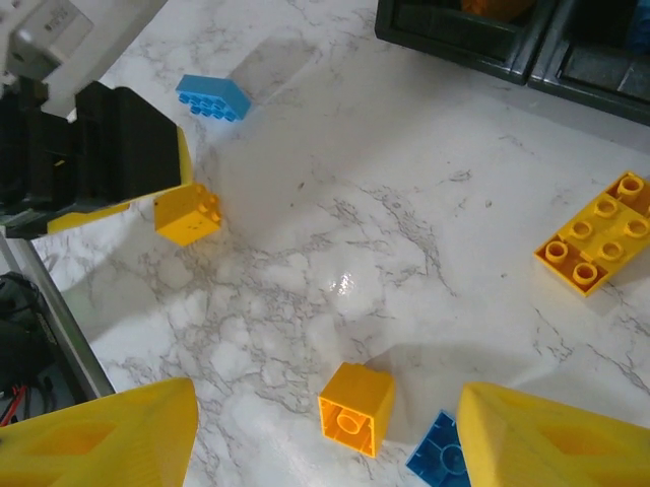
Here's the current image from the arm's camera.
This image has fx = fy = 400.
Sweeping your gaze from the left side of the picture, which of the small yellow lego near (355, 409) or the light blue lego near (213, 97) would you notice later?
The small yellow lego.
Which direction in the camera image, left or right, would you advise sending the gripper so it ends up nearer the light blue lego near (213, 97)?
Left.
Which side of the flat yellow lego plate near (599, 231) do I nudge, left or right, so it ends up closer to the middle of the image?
Right.
